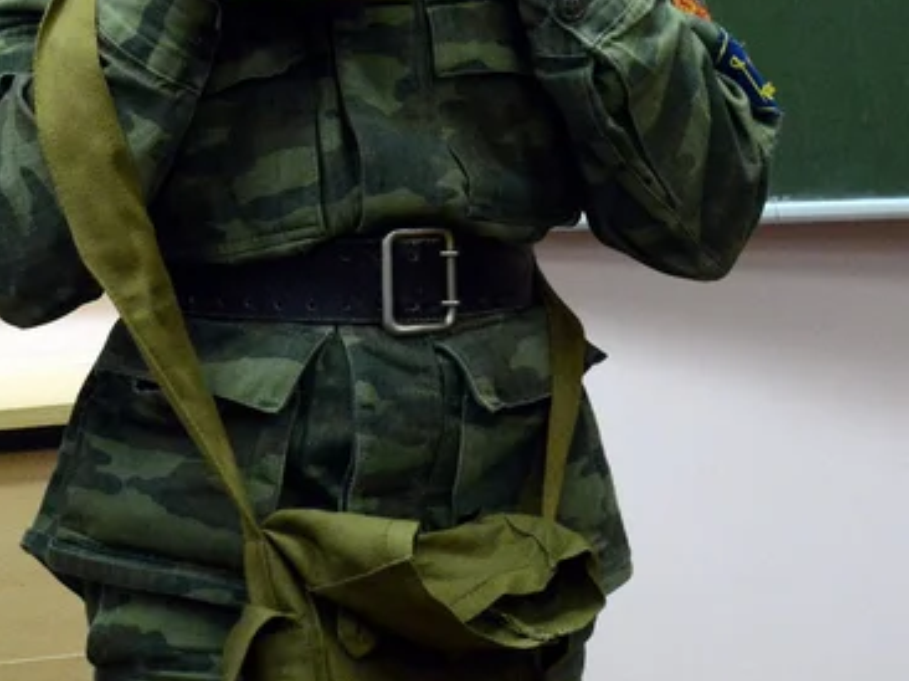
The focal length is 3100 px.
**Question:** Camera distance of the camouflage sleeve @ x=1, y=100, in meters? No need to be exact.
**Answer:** 1.8 m

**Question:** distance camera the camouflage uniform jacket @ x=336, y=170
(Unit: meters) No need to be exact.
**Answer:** 1.8 m

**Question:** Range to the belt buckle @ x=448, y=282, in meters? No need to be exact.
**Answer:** 1.9 m

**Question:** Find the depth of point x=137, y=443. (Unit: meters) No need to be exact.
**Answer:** 1.9 m

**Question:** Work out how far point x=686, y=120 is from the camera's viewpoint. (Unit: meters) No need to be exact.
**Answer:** 1.8 m

